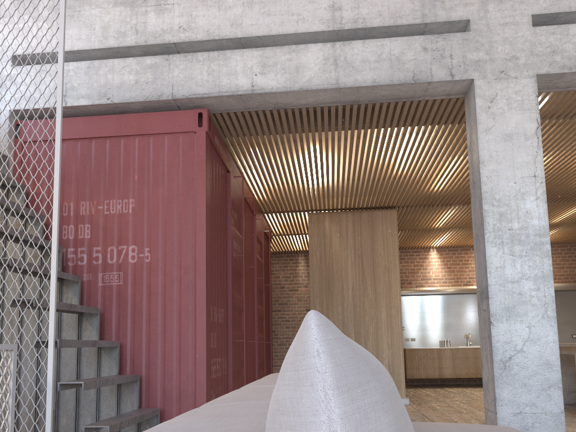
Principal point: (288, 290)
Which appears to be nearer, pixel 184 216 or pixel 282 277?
pixel 184 216

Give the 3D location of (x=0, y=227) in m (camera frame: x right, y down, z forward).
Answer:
(-2.05, -0.45, 3.52)

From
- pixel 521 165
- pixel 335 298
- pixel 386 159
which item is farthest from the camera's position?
pixel 335 298

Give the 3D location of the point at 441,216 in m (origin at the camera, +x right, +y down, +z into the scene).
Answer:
(2.82, -1.35, 9.07)

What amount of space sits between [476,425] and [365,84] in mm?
3067

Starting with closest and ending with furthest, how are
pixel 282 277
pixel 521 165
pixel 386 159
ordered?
pixel 521 165
pixel 386 159
pixel 282 277

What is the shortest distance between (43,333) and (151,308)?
3.25 feet

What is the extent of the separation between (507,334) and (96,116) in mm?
4227

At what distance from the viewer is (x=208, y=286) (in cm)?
455

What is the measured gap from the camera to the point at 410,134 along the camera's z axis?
546 centimetres

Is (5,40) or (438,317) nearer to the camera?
(5,40)

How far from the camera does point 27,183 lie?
186 inches

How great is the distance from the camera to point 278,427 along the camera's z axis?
0.52m

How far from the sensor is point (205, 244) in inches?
177

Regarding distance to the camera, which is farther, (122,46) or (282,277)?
(282,277)

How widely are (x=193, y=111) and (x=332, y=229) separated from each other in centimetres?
402

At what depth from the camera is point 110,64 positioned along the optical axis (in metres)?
4.67

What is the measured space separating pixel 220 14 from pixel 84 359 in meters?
3.41

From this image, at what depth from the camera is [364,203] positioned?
806cm

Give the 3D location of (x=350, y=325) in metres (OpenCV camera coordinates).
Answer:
(1.02, 0.58, 8.06)

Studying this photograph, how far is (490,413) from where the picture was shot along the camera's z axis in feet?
13.7

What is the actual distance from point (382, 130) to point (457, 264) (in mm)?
6864

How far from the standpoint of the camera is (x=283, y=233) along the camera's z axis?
10057 millimetres
